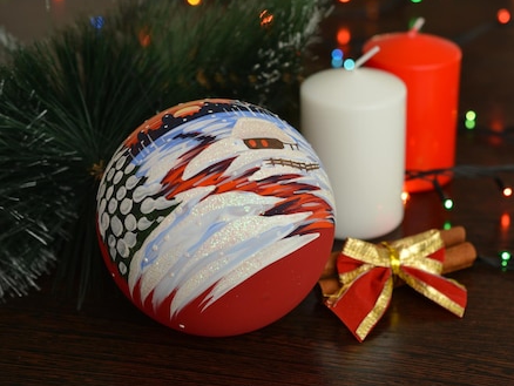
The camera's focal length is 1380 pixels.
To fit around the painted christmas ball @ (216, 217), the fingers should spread 96 millimetres.
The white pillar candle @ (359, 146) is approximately 41 millimetres in width.
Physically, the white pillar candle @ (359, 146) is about 80 millimetres in length.
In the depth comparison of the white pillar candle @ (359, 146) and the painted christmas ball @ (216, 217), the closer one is the painted christmas ball.
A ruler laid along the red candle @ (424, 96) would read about 79 millimetres.
